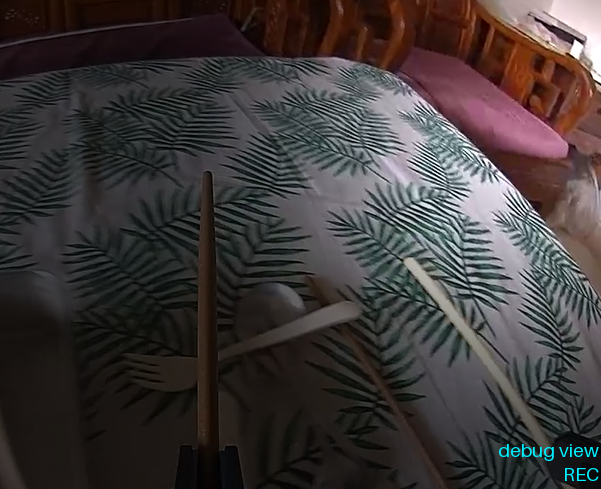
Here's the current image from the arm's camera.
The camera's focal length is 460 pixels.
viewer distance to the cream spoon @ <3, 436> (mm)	168
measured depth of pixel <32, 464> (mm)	181
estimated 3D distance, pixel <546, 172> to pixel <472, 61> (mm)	537
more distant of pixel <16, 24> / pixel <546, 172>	pixel <546, 172>
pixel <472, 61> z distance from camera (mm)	1438
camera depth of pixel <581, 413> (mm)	306
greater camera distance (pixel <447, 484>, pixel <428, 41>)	pixel <428, 41>
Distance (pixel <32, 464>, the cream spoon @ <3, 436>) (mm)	25
